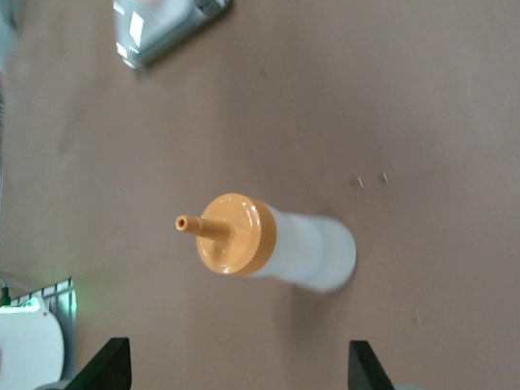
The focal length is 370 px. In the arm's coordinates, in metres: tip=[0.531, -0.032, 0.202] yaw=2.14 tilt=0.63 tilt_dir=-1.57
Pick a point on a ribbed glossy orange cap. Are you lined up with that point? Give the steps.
Ribbed glossy orange cap: pixel (236, 232)
Where the gripper would land if it went straight down: (374, 317)
Offset right in the picture: about -0.041 m
Offset up in the picture: about 0.062 m
Picture right, in the arm's axes = (cos(yaw), sin(yaw)) = (cos(2.14), sin(2.14)) = (-0.539, 0.842)
Picture up, in the arm's axes = (-sin(yaw), cos(yaw)) = (-0.842, -0.539)
Move = offset right * picture right + offset up * picture up = -0.041 * (-0.539, 0.842) + 0.062 * (-0.842, -0.539) = (-0.030, -0.068) m
New position = tip + move = (0.531, -0.032) + (-0.030, -0.068) = (0.501, -0.100) m
Distance to move = sqrt((-0.030)^2 + (-0.068)^2) = 0.074 m
Lined up (within 0.02 m)? 0.074 >= 0.02, so no
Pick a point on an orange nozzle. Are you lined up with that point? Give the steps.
Orange nozzle: pixel (210, 229)
Where the gripper would land if it went straight down: (374, 317)
Offset right in the picture: about -0.052 m
Offset up in the picture: about 0.063 m
Picture right, in the arm's axes = (cos(yaw), sin(yaw)) = (cos(2.14), sin(2.14)) = (-0.539, 0.842)
Picture up, in the arm's axes = (-sin(yaw), cos(yaw)) = (-0.842, -0.539)
Move = offset right * picture right + offset up * picture up = -0.052 * (-0.539, 0.842) + 0.063 * (-0.842, -0.539) = (-0.025, -0.078) m
New position = tip + move = (0.531, -0.032) + (-0.025, -0.078) = (0.506, -0.110) m
Distance to move = sqrt((-0.025)^2 + (-0.078)^2) = 0.082 m
Lined up (within 0.02 m)? 0.082 >= 0.02, so no
